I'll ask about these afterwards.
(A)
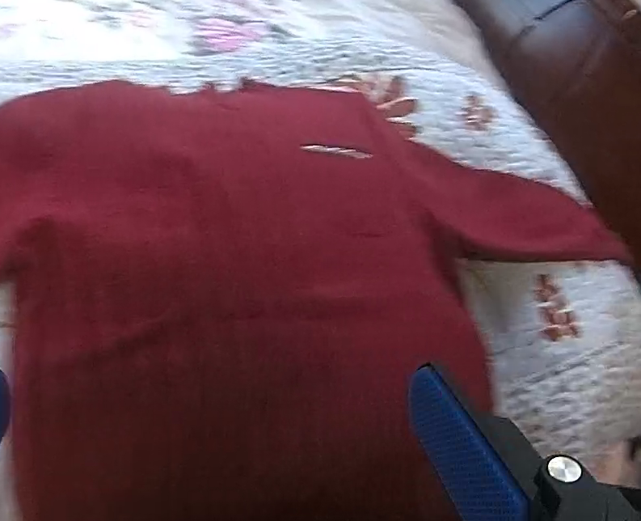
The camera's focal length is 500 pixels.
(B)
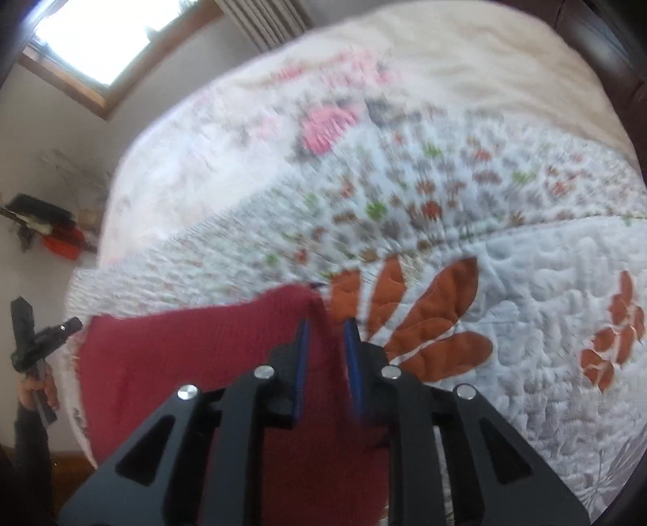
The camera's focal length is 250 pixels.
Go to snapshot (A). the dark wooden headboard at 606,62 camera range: 40.1 in
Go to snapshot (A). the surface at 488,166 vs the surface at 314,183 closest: The surface at 314,183
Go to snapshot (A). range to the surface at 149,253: 14.0 in
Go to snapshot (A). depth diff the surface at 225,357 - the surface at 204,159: -2.8 in
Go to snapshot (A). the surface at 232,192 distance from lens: 16.3 in
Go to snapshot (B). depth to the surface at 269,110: 17.1 in
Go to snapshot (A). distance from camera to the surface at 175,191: 15.4 in
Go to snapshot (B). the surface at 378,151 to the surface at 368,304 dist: 4.5 in
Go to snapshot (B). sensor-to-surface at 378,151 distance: 6.7 in
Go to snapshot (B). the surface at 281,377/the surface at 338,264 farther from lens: The surface at 338,264
